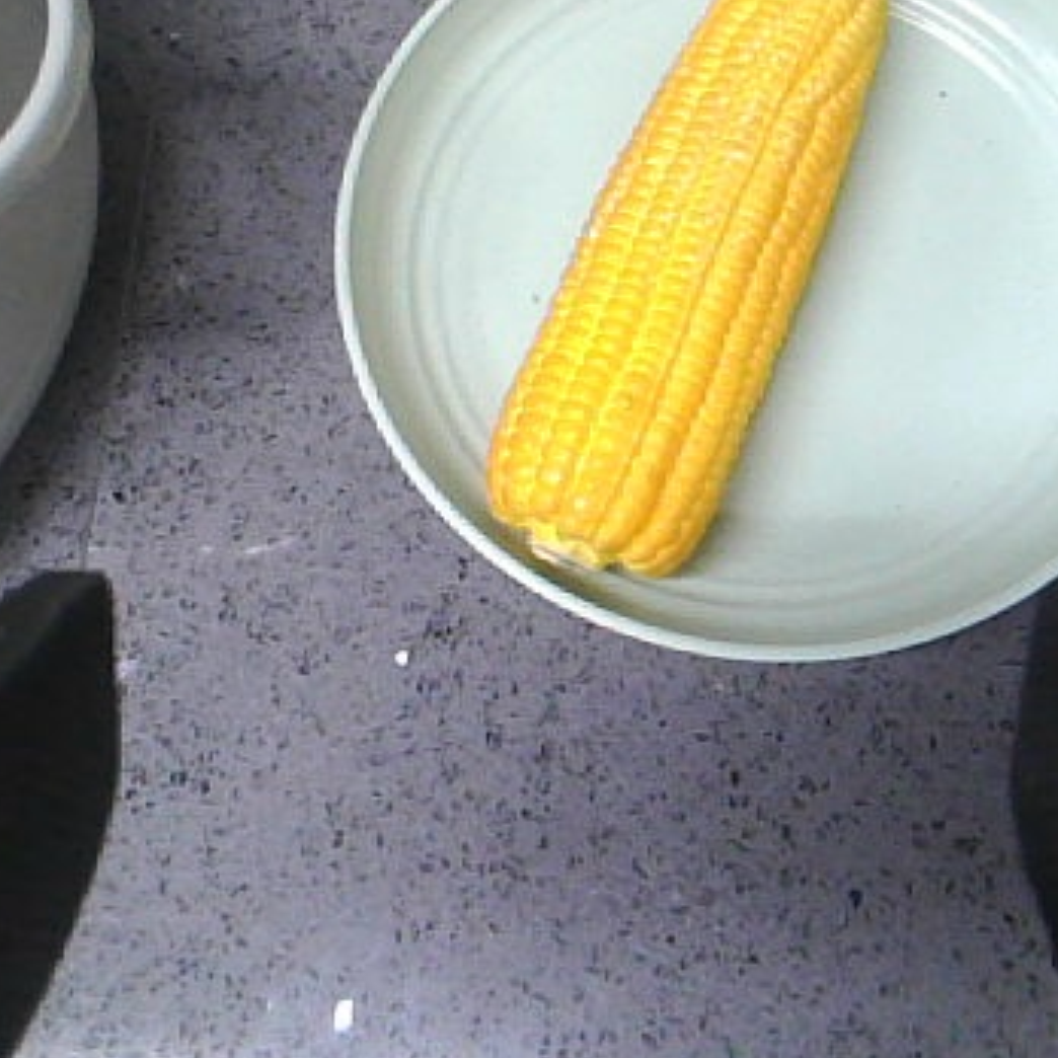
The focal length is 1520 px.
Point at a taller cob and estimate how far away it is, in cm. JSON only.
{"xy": [639, 381], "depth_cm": 30.5}
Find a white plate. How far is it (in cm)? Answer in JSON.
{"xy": [986, 381], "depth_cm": 34.8}
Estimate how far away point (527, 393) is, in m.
0.312
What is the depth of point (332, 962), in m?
0.319
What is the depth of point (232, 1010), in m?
0.316
